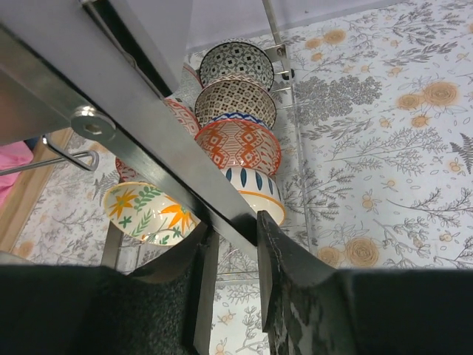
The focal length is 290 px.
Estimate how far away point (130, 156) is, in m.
0.09
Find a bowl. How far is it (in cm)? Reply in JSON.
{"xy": [233, 92], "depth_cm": 38.4}
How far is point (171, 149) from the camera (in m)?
0.10
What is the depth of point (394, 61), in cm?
47.5
